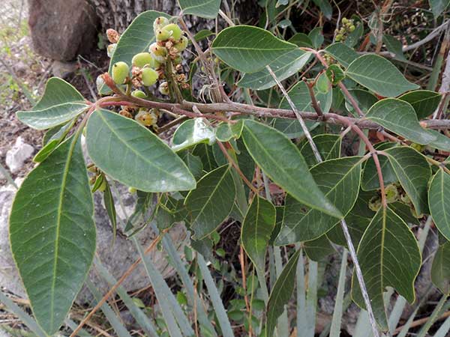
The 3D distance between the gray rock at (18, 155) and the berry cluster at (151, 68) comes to 22.9 inches.
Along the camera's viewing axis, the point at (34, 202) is 7.7 inches out.
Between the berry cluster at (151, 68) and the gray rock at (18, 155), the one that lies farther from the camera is the gray rock.
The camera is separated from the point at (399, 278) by 9.9 inches.
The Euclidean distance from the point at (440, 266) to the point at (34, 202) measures 7.6 inches.
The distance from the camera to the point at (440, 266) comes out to 11.3 inches.
